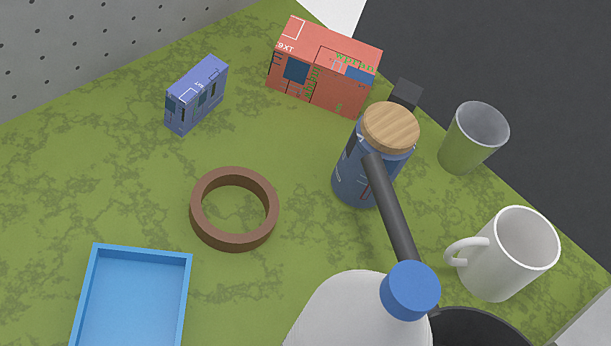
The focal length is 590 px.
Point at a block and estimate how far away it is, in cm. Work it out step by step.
Pixel: (406, 94)
Edge pixels: (393, 88), (418, 101)
Apparent span = √((418 - 393)² + (101 - 88)²) = 28 px
Real span ≈ 3.7 cm
Depth = focal length × real span / apparent span = 590 × 3.7 / 28 = 78.0 cm
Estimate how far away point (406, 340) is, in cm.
33.9
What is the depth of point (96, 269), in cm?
60.0
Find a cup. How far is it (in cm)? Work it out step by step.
Pixel: (478, 127)
Edge pixels: (438, 160), (498, 111)
Apparent span = √((498 - 438)² + (160 - 111)²) = 77 px
Real span ≈ 9.8 cm
Depth = focal length × real span / apparent span = 590 × 9.8 / 77 = 75.1 cm
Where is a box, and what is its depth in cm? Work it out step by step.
Pixel: (323, 67)
Edge pixels: (275, 48), (370, 86)
Apparent span = √((370 - 275)² + (86 - 48)²) = 102 px
Real span ≈ 12.8 cm
Depth = focal length × real span / apparent span = 590 × 12.8 / 102 = 74.0 cm
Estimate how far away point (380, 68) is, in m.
1.295
